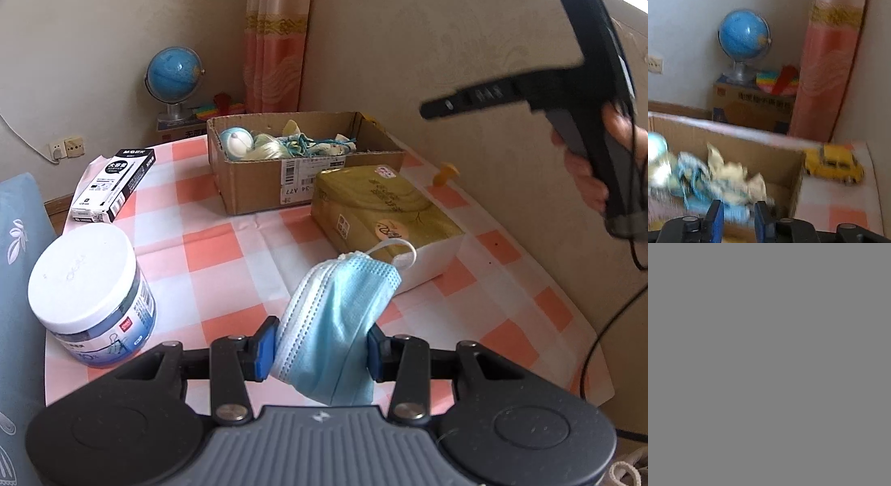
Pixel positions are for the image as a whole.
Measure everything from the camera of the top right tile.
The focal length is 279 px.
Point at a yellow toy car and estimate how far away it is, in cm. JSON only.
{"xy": [835, 164], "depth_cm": 39.9}
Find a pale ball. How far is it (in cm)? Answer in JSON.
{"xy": [649, 149], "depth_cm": 33.6}
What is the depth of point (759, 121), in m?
1.103
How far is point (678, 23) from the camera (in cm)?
119.6
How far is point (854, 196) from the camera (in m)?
0.382
